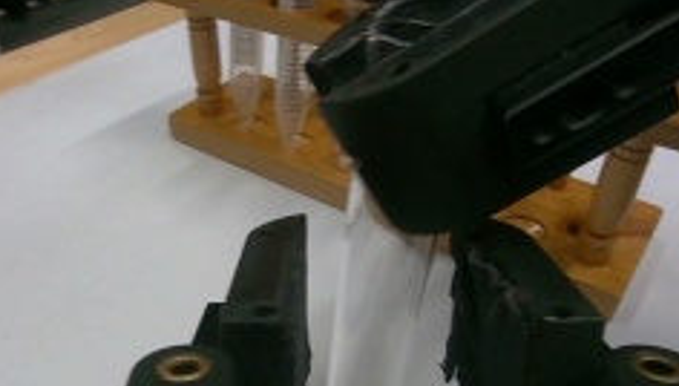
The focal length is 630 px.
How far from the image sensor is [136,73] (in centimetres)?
41.2

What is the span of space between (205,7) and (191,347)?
23.6 cm

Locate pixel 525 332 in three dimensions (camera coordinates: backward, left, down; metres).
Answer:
(-0.073, -0.022, 0.017)

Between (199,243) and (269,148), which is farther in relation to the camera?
(269,148)

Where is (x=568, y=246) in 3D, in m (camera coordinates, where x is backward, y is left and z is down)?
(-0.258, -0.094, 0.022)

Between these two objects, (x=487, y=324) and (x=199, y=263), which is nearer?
(x=487, y=324)

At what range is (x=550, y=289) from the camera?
0.259 ft

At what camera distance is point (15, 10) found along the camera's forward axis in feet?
6.914

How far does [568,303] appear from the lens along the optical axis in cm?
7.6

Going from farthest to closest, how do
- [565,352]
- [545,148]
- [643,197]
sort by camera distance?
[643,197], [545,148], [565,352]

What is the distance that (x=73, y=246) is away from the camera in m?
0.273

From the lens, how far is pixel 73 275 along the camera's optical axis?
0.848ft

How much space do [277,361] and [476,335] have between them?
0.031m

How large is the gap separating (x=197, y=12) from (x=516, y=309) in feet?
0.812

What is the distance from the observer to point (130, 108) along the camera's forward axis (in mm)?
374

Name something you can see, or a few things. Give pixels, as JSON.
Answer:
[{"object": "clear glass test tube", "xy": [369, 367]}]

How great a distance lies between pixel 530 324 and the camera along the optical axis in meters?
0.073

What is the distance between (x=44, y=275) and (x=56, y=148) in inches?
4.06
